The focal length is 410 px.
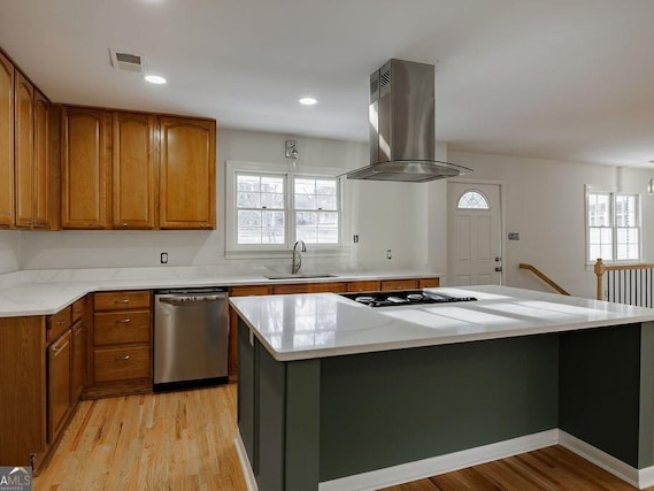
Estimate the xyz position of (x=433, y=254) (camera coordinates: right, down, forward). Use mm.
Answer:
(1279, 109, 4939)

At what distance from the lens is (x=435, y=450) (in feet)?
7.44

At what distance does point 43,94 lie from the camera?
11.0 ft

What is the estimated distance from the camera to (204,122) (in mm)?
4010

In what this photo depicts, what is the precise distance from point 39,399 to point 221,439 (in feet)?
3.52

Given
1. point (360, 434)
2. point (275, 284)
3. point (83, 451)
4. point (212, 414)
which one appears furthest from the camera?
point (275, 284)

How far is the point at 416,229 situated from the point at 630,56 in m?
2.78

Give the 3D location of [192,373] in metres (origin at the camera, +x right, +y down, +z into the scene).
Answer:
(-1.18, 1.11, 3.60)

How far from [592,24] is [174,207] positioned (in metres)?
3.46

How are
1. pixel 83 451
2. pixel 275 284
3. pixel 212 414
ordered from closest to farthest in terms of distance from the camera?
pixel 83 451
pixel 212 414
pixel 275 284

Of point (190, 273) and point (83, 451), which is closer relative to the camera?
point (83, 451)

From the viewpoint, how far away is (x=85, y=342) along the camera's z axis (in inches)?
132

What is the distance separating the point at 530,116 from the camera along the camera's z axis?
4019 mm

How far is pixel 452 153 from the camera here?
5530 millimetres

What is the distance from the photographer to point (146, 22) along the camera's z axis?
2.28 m

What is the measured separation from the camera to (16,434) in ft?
7.44

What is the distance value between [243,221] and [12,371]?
2564mm

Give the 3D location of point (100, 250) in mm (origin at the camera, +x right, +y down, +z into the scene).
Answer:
(-2184, 44, 3975)

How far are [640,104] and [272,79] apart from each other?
323 centimetres

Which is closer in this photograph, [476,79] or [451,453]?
[451,453]

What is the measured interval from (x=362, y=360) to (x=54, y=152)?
3.25m

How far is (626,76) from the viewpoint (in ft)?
9.99

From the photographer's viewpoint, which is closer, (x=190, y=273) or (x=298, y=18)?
(x=298, y=18)
